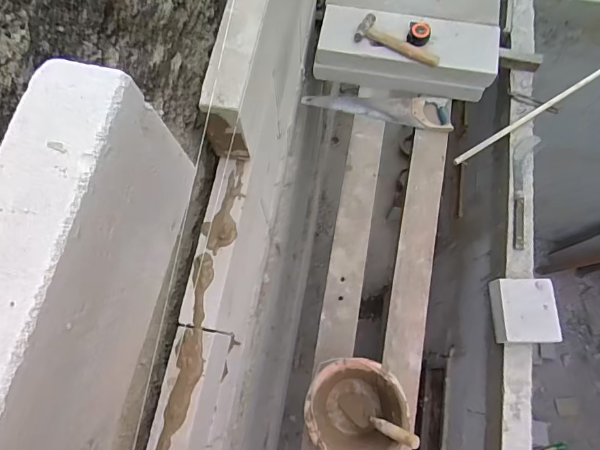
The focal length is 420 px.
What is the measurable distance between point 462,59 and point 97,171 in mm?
1407

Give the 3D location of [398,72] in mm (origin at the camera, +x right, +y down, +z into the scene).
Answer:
(347, -540, 1499)

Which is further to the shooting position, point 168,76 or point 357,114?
point 357,114

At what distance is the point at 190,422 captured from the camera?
30.82 inches

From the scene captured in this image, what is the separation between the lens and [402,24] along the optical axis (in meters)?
1.430

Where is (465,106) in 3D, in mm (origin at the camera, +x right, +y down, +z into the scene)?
(899, -642, 2305)

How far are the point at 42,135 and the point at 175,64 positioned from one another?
0.496 meters

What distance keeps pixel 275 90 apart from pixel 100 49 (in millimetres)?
603

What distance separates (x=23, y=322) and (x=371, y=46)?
56.01 inches

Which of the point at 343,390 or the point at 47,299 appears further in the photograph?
the point at 343,390

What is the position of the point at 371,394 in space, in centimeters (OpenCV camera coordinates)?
(20.2, 47.5, 119.3)

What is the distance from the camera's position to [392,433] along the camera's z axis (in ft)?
3.465

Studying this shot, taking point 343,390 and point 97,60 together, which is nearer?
point 97,60

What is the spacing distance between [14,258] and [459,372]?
191.7cm

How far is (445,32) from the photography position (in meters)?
1.432

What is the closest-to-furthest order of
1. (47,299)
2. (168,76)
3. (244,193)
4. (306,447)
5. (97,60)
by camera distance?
(47,299), (97,60), (168,76), (244,193), (306,447)

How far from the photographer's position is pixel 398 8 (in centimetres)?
154.7

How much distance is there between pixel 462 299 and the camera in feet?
6.563

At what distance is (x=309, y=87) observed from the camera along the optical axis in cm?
167.8

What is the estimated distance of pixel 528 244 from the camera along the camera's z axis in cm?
150.6

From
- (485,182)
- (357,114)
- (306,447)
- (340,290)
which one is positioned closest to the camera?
(306,447)

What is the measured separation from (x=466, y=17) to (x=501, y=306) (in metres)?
0.990

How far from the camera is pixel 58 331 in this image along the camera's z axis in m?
0.308
